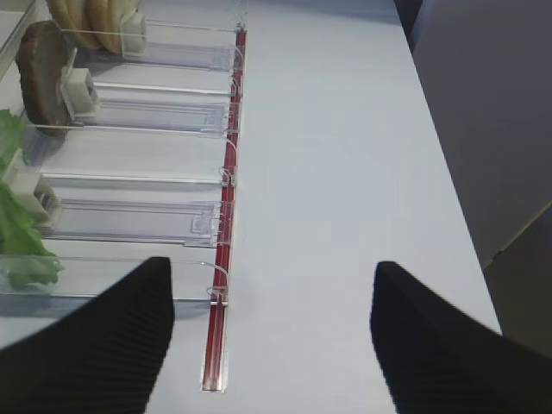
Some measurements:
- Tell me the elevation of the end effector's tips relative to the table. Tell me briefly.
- The drop is 171 mm.
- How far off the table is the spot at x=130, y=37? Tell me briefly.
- It's 29 mm up.
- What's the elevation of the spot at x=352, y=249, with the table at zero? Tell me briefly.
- Its height is 0 mm.
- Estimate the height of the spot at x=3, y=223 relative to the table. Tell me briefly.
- Its height is 63 mm.
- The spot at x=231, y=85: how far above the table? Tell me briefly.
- It's 0 mm up.
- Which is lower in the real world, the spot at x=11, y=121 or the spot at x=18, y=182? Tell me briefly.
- It's the spot at x=18, y=182.
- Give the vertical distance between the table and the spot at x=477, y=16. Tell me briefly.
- Its height is 18 mm.
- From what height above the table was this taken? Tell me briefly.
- The camera is at 284 mm.
